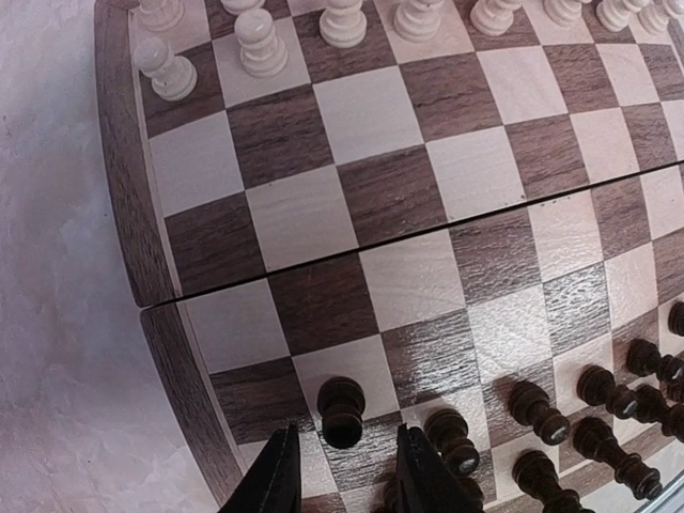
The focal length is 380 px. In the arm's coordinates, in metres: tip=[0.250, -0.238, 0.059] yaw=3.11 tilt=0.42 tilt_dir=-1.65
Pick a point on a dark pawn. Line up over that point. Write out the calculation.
Dark pawn: at (340, 410)
Where the gripper would land: (347, 438)
Offset right in the image ≈ -0.002 m
Offset up in the image ≈ 0.007 m
Image right, in the arm's axes = (cos(yaw), sin(yaw)) = (cos(3.11), sin(3.11)) = (-1.000, 0.032)
Image up, in the arm's axes = (-sin(yaw), cos(yaw)) = (-0.032, -1.000)
Move = offset right * image right + offset up * image up = -0.002 * (-1.000, 0.032) + 0.007 * (-0.032, -1.000) = (0.002, -0.007) m
Goal = tip + move = (0.250, -0.238) + (0.002, -0.007) = (0.252, -0.245) m
Length of the move = sqrt(0.002^2 + (-0.007)^2) = 0.007 m
Lined up already (within 0.02 m)? 0.007 < 0.02, so yes
